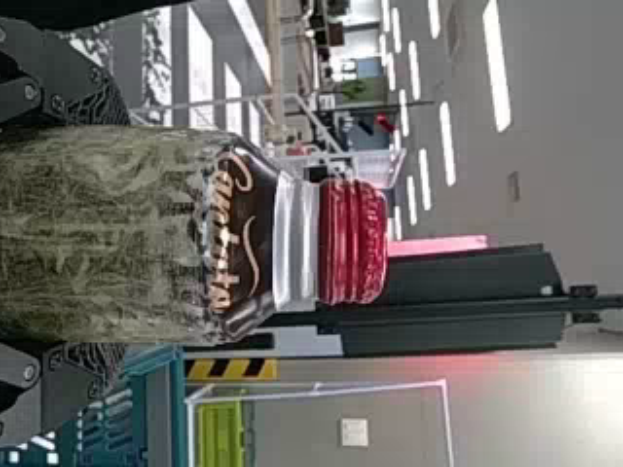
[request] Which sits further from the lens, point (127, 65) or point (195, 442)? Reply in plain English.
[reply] I think point (127, 65).
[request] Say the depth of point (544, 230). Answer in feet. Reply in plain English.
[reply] It's 11.0 ft away.
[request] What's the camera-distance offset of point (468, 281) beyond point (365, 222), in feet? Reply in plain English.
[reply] 4.1 ft farther.
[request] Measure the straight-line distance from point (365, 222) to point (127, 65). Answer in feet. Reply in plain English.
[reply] 9.2 ft or so.
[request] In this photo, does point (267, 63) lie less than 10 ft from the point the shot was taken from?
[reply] no
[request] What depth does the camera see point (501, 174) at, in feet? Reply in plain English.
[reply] Somewhere near 13.6 ft.
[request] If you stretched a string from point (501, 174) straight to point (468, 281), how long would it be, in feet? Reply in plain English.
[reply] My estimate is 10.4 ft.
